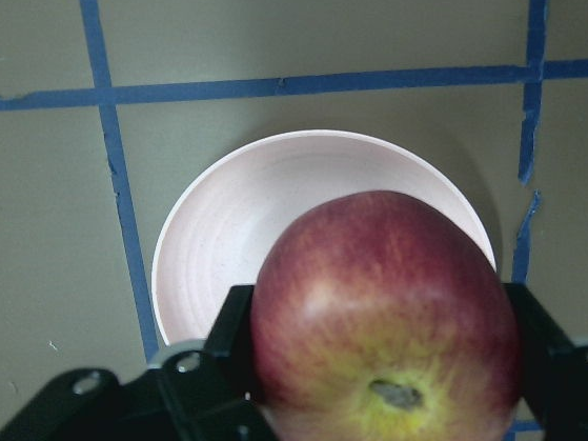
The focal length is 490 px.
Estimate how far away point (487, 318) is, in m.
0.117
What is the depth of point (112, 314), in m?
0.319
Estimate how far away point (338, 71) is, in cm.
27.2
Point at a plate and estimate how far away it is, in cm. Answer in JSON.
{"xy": [221, 229], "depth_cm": 29.2}
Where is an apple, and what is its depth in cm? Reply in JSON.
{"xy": [385, 327], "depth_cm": 11.1}
